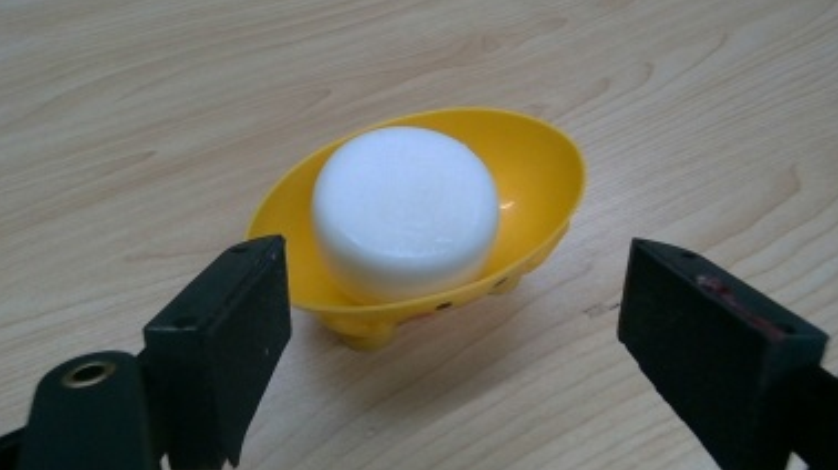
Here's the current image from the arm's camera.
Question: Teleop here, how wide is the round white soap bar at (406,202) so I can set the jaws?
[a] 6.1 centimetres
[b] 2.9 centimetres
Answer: [a]

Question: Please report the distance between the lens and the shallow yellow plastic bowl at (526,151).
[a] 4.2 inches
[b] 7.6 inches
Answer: [b]

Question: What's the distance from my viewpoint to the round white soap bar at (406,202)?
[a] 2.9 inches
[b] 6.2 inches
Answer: [b]

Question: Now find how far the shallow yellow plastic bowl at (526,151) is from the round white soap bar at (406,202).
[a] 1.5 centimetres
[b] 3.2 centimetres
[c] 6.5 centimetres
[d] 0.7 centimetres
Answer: [c]

